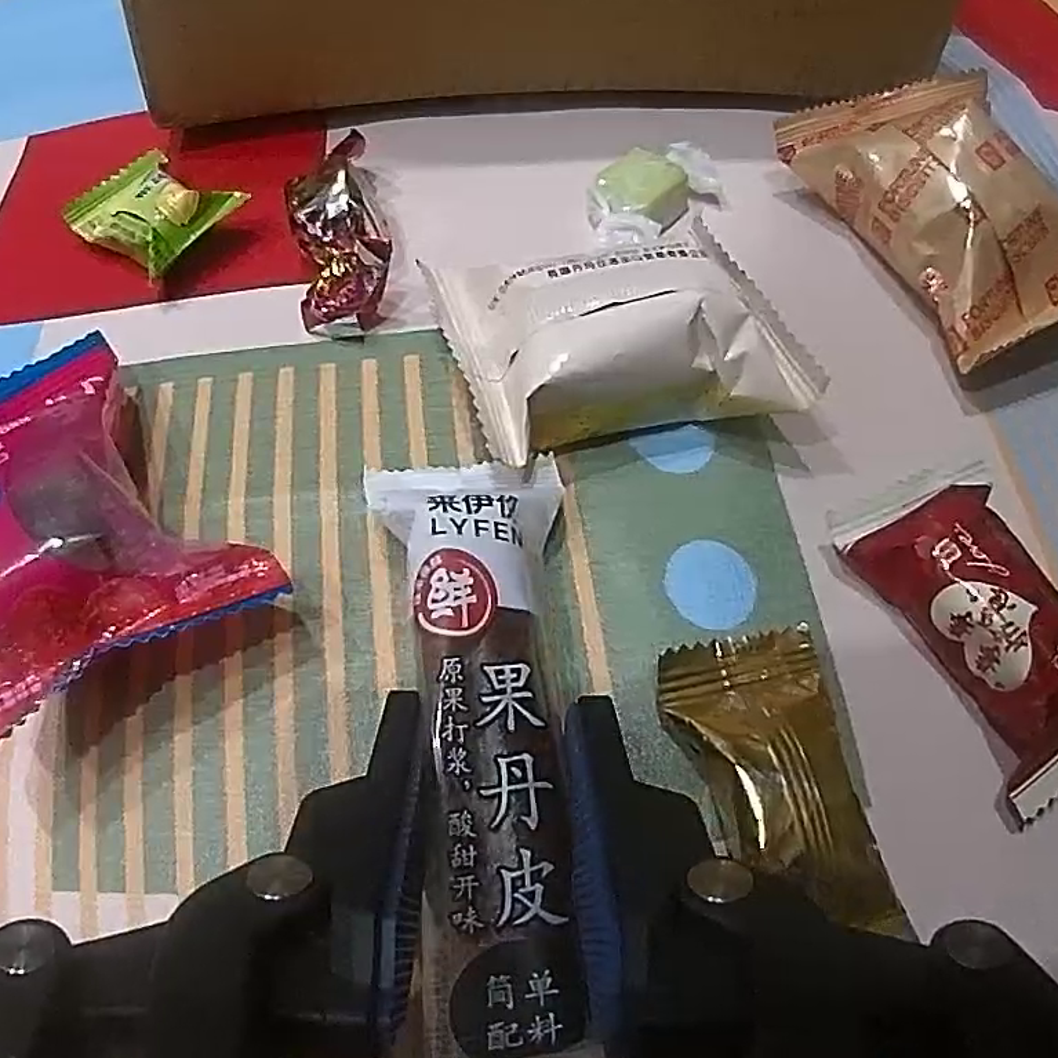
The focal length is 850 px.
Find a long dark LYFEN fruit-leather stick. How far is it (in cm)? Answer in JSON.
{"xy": [488, 672], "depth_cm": 11.3}
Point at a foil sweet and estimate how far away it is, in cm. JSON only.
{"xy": [344, 244], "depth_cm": 16.8}
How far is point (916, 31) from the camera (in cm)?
19.7
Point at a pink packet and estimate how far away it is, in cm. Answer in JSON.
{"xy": [54, 534], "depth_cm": 11.4}
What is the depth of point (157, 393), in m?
0.164
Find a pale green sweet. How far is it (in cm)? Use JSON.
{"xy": [647, 182], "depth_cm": 18.5}
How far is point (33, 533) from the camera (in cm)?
11.2
